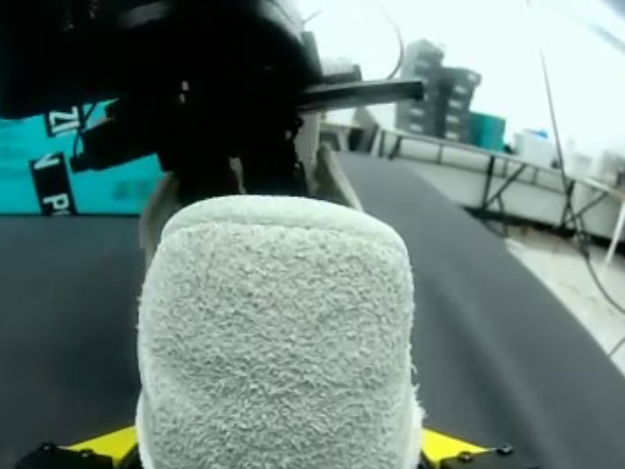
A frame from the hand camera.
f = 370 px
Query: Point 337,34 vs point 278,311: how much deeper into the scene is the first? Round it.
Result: Around 2.72 m
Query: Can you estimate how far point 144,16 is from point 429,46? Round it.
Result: Around 2.90 m
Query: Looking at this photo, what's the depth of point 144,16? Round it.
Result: Around 0.07 m
